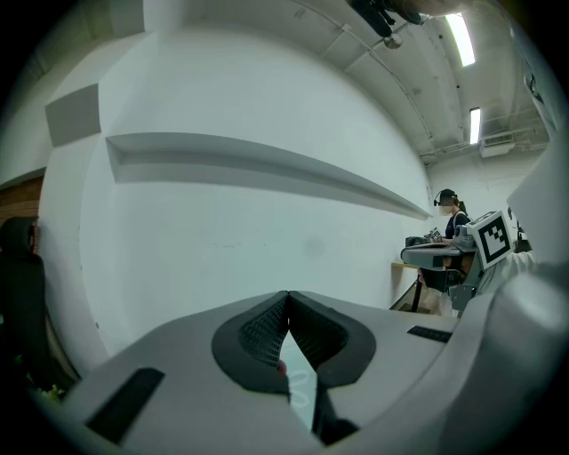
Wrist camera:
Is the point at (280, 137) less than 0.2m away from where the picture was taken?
no
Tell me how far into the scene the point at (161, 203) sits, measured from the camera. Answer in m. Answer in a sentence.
The range from the camera to the point at (161, 203) is 0.456m.
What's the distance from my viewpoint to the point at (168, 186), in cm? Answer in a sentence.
The z-distance from the camera to the point at (168, 186) is 47.0cm.
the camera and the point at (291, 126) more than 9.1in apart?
yes
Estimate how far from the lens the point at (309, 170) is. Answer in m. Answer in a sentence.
The distance between the lens and the point at (309, 170) is 0.760m.
